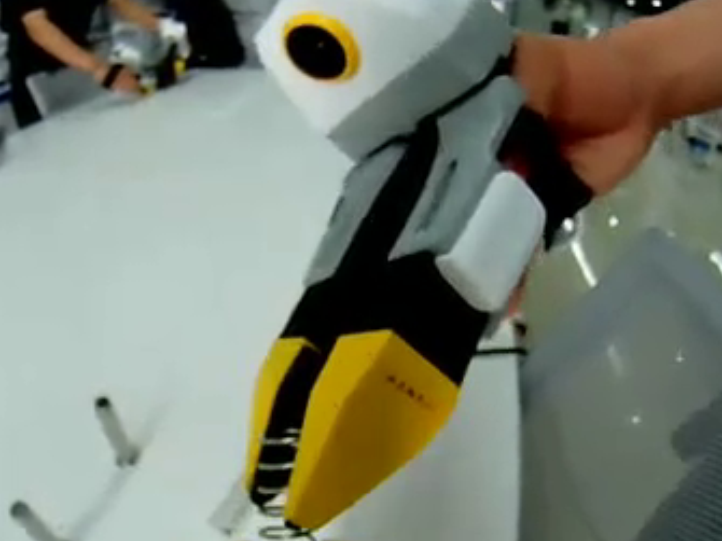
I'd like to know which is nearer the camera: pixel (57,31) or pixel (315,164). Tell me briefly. Comparing pixel (57,31) and pixel (315,164), the smaller distance from the camera belongs to pixel (315,164).
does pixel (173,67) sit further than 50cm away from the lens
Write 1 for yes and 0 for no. 1
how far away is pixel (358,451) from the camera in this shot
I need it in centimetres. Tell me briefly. From the viewpoint of this photo, pixel (358,451) is 9.5cm away.
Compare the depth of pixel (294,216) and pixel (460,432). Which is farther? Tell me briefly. Of pixel (294,216) and pixel (460,432), the one sitting further away is pixel (294,216).
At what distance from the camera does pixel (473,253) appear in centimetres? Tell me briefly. From the lens, pixel (473,253) is about 10.4cm away.
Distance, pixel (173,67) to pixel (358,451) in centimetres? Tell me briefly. Taking depth into account, pixel (173,67) and pixel (358,451) are 152.5cm apart.
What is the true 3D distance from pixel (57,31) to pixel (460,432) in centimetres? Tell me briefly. The Euclidean distance from pixel (57,31) to pixel (460,432) measures 141.2cm.
